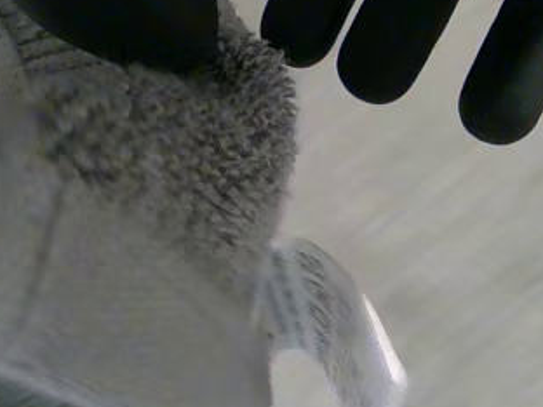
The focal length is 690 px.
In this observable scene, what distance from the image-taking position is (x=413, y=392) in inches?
22.83

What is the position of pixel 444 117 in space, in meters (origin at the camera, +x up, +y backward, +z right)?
(0.071, -0.557, 0.142)

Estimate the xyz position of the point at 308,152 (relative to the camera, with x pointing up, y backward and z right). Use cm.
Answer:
(4.4, -58.3, 3.2)

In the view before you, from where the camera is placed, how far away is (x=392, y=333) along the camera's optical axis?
22.83 inches

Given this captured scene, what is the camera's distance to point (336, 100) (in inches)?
22.64

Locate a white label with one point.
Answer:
(331, 353)

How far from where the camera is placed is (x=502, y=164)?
0.550 metres

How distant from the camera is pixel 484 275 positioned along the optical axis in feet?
1.837

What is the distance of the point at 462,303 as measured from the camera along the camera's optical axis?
56.6 centimetres

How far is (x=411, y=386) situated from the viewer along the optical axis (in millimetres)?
580

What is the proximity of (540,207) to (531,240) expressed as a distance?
0.027 m

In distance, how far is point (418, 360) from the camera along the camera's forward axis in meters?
0.577
